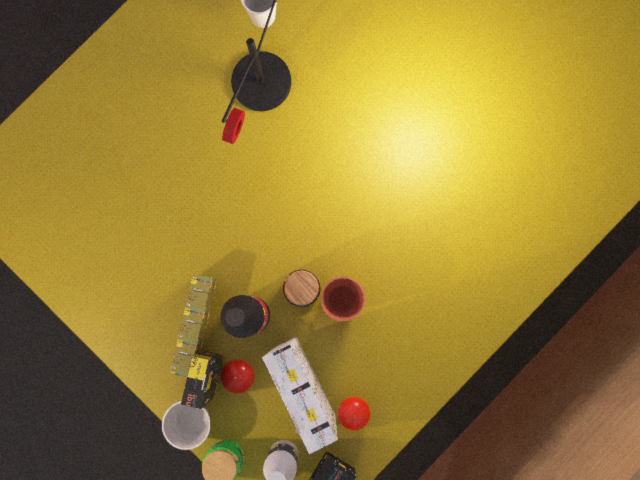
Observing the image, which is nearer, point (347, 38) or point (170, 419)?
point (170, 419)

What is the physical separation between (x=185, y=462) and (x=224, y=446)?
37.72 inches

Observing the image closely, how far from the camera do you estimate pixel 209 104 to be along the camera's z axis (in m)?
1.66

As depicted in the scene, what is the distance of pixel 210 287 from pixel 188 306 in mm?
55

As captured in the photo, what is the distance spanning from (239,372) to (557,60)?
0.90 meters

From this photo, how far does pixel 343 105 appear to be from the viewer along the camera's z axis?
5.446 ft

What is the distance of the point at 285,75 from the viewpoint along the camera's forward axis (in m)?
1.65

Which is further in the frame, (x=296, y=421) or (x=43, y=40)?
(x=43, y=40)

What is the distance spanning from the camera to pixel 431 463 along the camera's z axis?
2414 mm

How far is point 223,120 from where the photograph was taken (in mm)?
1432

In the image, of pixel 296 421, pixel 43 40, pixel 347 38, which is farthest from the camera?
pixel 43 40

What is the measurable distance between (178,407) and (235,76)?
0.67m

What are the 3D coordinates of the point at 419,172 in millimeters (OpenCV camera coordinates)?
(201, -137, 1648)

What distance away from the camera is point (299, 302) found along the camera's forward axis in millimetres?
1533

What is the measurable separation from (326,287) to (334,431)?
0.962ft

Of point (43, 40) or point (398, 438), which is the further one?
point (43, 40)

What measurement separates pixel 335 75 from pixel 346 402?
25.86 inches

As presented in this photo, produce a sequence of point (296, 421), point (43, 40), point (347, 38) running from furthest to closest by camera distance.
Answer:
1. point (43, 40)
2. point (347, 38)
3. point (296, 421)

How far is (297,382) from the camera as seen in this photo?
1.32m

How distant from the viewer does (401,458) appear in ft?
7.92

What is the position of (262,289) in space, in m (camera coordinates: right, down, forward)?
(-0.115, 0.099, 1.631)

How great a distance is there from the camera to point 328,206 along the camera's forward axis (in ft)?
5.39

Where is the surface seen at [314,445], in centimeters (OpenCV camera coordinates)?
(-0.9, 33.0, 130.9)
